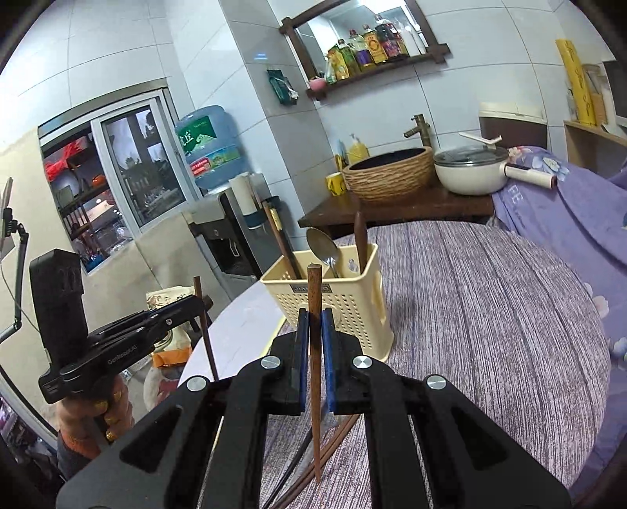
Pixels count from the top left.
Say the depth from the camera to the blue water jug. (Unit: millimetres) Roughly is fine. Somewhere near 906 millimetres.
